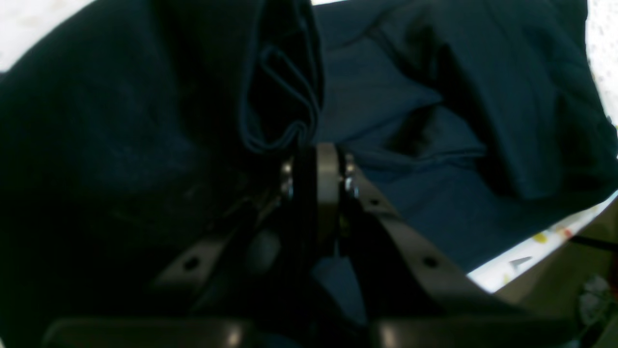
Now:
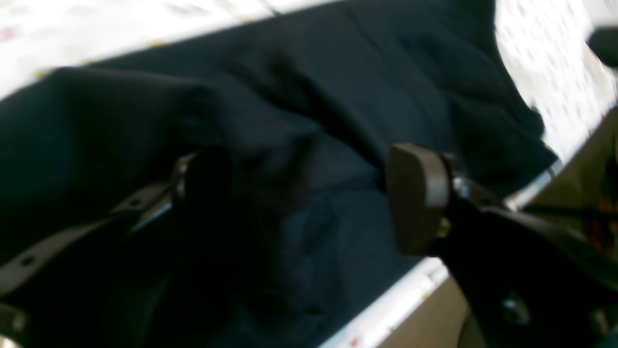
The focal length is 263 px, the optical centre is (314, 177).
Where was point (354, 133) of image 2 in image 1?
[475, 109]
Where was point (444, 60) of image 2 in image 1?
[557, 57]
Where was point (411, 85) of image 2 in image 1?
[528, 74]
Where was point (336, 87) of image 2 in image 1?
[469, 62]
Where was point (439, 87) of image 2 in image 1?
[551, 81]
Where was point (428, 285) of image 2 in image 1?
[512, 273]
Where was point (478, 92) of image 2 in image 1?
[583, 94]
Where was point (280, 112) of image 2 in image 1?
[409, 80]
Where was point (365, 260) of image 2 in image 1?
[457, 236]
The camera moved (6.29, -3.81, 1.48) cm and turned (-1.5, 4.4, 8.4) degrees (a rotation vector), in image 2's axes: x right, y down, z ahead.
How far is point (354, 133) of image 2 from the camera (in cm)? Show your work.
In image 1: (475, 109)
Lens distortion: small
With the camera's turn undone = (475, 109) rotated by (1.5, -4.4, -8.4) degrees = (438, 84)
Parallax in x = 438 - 354 = 84 px
Pixels from centre = 438 - 314 = 124 px
Depth = (focal length * move right - pixels from centre * move ahead) / parallax = (263 * 6.29 - 124 * 1.48) / 84 = (1654.27 - 183.52) / 84 = 1470.75 / 84 = 17.5 cm
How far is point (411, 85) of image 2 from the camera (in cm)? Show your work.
In image 1: (528, 74)
Lens distortion: small
With the camera's turn undone = (528, 74) rotated by (1.5, -4.4, -8.4) degrees = (482, 44)
Parallax in x = 482 - 411 = 71 px
Pixels from centre = 482 - 314 = 168 px
Depth = (focal length * move right - pixels from centre * move ahead) / parallax = (263 * 6.29 - 168 * 1.48) / 71 = (1654.27 - 248.64) / 71 = 1405.63 / 71 = 19.8 cm
